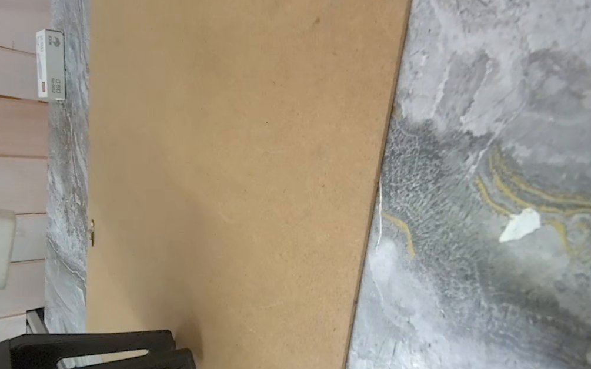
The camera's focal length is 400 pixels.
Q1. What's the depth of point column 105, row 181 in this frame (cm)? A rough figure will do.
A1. 35 cm

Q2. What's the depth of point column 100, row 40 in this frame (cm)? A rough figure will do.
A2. 34 cm

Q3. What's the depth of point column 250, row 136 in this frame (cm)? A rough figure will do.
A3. 20 cm

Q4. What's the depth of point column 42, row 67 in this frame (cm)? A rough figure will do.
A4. 41 cm

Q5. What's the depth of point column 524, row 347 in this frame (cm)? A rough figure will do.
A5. 10 cm

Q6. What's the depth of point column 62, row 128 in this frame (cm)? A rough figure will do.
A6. 43 cm

